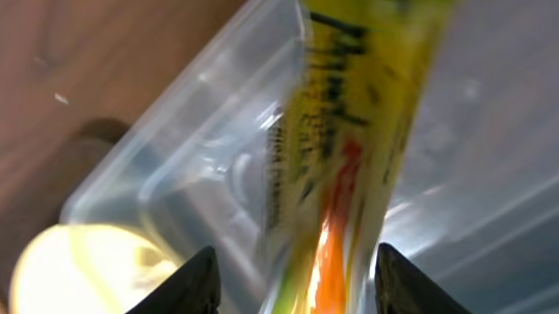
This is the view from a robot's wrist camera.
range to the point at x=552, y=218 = 16 centimetres
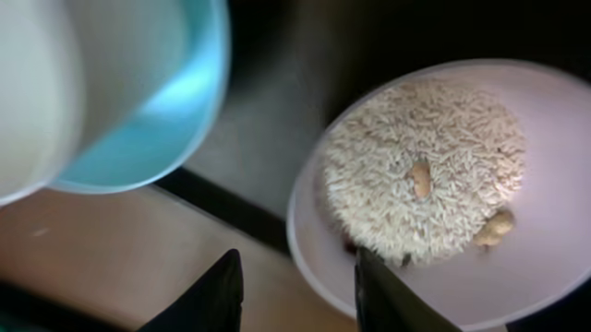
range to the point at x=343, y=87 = 14 centimetres
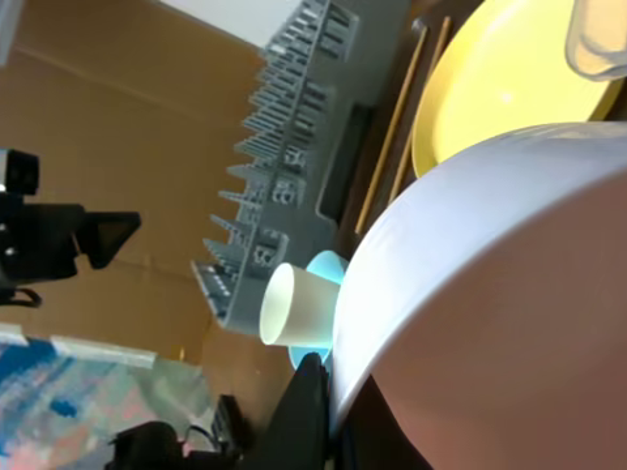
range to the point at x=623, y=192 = 10 centimetres
